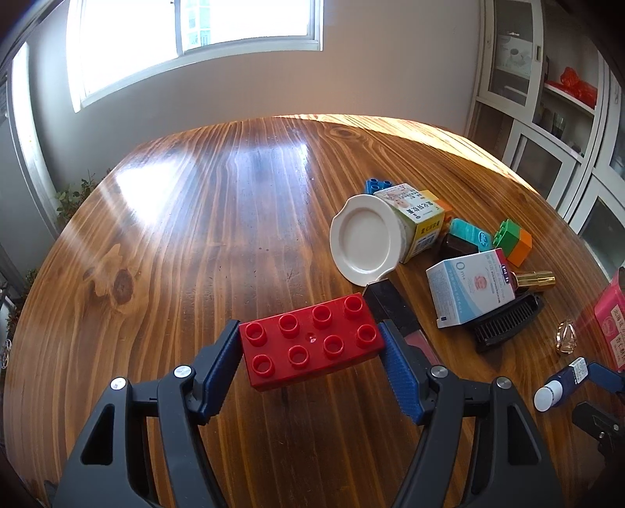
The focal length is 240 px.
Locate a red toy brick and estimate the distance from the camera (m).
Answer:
[311,346], 0.099 m

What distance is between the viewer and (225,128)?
1.608 feet

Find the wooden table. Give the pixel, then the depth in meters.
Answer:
(195, 219), 0.241 meters

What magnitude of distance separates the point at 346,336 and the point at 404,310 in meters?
0.060

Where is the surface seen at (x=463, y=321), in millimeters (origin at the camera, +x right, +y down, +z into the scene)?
(103, 40, 132)

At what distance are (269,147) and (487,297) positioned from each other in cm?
38.3

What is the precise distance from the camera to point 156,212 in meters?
0.254

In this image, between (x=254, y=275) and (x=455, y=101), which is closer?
(x=254, y=275)

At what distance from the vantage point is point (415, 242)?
0.178 metres

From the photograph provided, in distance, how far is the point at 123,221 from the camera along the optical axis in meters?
0.246

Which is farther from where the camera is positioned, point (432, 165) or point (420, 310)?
point (432, 165)

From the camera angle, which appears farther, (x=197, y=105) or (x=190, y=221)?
(x=197, y=105)

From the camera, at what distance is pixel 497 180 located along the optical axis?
355mm

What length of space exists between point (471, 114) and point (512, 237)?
1.444 metres

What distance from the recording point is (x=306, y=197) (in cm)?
26.6

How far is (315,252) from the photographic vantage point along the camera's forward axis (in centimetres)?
20.6

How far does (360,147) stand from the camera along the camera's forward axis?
38.6 centimetres

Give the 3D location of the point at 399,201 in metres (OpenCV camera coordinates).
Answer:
(0.075, -0.050, 0.185)

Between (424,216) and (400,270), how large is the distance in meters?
0.050
